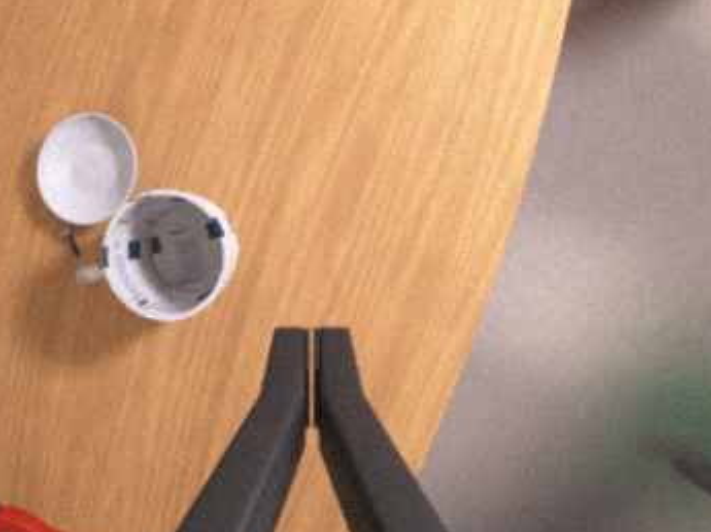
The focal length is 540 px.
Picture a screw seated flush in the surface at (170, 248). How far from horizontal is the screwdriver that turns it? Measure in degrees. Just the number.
90
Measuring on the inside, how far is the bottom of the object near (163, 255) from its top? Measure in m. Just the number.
0.082
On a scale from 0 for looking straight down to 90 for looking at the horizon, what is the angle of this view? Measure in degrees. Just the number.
8
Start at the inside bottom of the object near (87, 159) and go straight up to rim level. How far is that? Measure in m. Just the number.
0.017
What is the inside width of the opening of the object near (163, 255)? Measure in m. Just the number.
0.071
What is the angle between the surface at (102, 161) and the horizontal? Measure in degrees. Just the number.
0
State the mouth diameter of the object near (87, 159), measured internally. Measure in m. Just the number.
0.078
